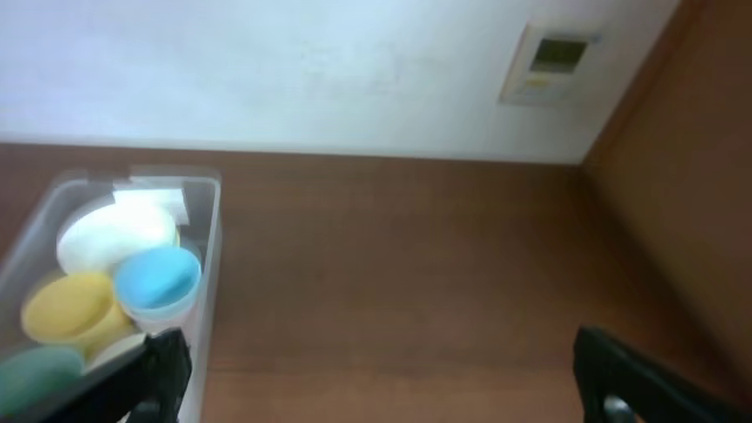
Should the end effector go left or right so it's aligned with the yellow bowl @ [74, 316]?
left
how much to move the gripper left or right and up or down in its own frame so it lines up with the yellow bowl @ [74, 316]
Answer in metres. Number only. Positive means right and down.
[-0.289, 0.174]
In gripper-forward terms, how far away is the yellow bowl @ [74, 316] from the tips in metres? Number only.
0.215
